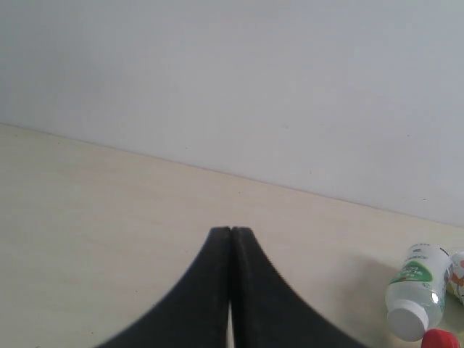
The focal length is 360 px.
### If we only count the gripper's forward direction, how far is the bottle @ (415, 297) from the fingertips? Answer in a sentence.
In the pointing direction, the distance still to close between the jaws and the bottle @ (415, 297) is 9.0 inches.

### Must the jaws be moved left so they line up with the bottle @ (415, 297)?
Nope.

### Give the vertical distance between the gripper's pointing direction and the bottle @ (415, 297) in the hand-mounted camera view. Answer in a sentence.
According to the wrist camera, the bottle @ (415, 297) sits relative to the claw's center line at 8.7 inches down.

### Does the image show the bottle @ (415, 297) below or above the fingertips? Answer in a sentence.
In the image, the bottle @ (415, 297) is below the fingertips.

